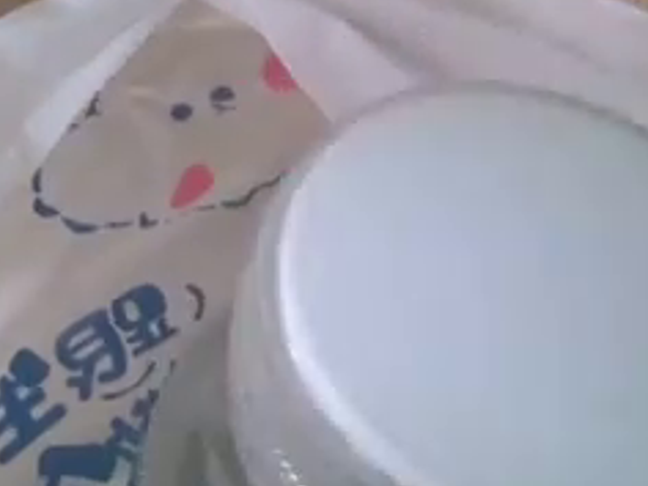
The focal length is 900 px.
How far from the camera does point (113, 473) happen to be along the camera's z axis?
230 mm

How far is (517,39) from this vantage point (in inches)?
7.60

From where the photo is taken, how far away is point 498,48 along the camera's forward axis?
0.193 metres

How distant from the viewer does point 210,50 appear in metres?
0.191

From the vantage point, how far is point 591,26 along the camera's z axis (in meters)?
0.192
